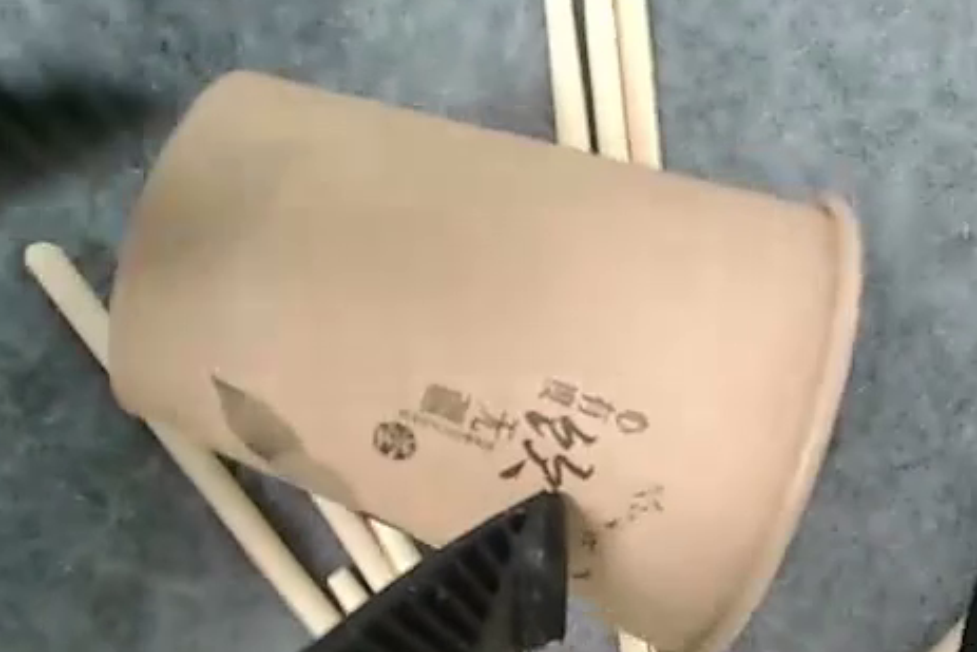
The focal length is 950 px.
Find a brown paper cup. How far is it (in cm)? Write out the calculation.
Position in the image: (471, 378)
Edges: (159, 158), (820, 458)
Size in pixels = sqrt((820 - 159)^2 + (458 - 158)^2) = 726 px
True size ≈ 11.1 cm
Distance from the camera = focal length * true size / size in pixels = 950 * 11.1 / 726 = 14.5 cm
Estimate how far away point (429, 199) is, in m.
0.142
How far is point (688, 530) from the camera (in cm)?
13.4
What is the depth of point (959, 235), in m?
0.209
